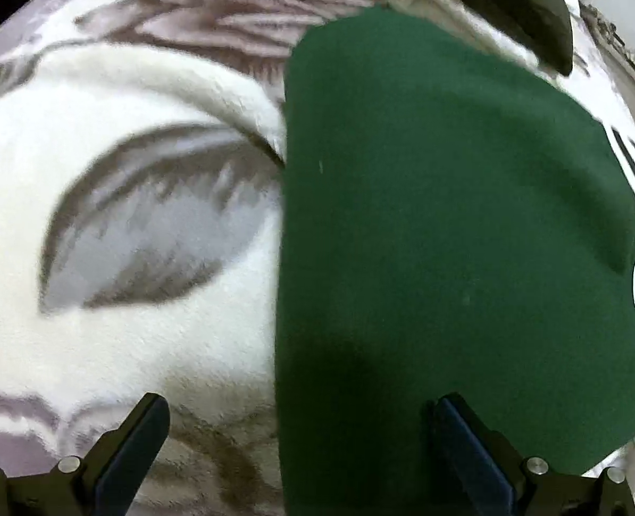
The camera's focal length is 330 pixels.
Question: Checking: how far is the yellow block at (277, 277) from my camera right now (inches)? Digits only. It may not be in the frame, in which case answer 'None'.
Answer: None

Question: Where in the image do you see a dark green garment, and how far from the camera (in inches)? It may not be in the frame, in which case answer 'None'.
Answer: (445, 269), 4.7 inches

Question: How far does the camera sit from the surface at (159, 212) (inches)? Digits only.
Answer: 7.1

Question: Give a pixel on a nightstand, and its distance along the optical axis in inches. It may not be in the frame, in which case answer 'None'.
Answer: None

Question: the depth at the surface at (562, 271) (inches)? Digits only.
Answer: 4.8

